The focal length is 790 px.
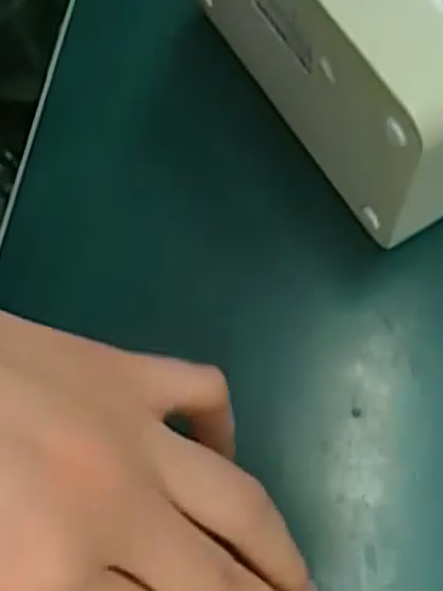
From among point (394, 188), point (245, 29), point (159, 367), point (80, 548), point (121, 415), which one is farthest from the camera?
point (245, 29)

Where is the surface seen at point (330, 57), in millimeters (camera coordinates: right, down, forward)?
(32, -71, 227)

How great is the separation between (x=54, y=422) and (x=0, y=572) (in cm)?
3.2

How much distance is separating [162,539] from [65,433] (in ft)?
0.11

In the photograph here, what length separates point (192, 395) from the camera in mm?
222

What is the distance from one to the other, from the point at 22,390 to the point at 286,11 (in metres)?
0.14

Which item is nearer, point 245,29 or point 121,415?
point 121,415

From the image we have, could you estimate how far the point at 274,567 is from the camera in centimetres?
21.4

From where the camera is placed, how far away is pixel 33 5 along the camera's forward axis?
28.3cm

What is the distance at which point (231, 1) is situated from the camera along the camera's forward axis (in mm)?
282

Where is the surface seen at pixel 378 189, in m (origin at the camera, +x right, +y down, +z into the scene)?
(0.053, -0.036, 0.261)

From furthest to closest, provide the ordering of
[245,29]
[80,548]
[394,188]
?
[245,29]
[394,188]
[80,548]

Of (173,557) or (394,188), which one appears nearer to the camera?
(173,557)

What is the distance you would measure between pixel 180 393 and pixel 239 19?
0.473ft

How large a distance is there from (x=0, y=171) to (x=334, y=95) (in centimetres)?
27.9

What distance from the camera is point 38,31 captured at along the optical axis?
29.6 cm

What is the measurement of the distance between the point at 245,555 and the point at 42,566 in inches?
2.29

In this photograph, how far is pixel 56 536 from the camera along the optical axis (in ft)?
0.57

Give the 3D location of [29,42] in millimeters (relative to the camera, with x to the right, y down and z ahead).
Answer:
(-75, -99, 305)

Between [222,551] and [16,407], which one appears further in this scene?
[222,551]

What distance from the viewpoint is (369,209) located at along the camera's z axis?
0.909 ft

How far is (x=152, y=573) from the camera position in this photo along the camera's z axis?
19.1cm

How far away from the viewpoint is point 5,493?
0.566 ft
